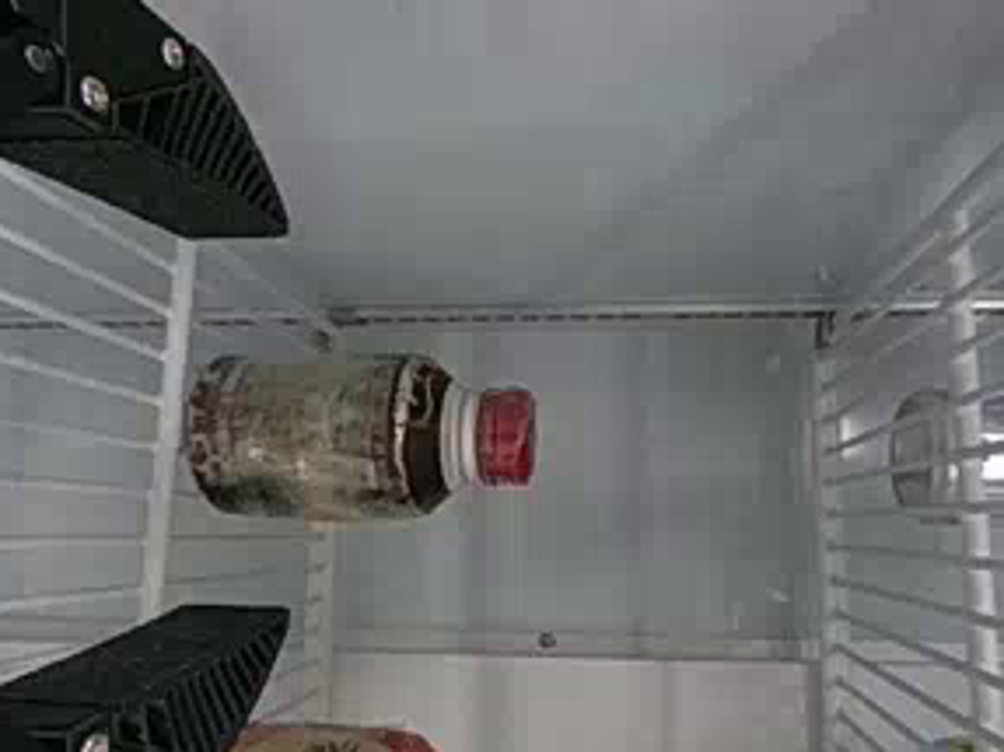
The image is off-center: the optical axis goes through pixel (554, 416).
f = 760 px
Relative to the camera, where is the red-capped bottle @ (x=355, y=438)? Axes are x right, y down, z forward; units are cm. (-7.1, 0.8, 27.1)
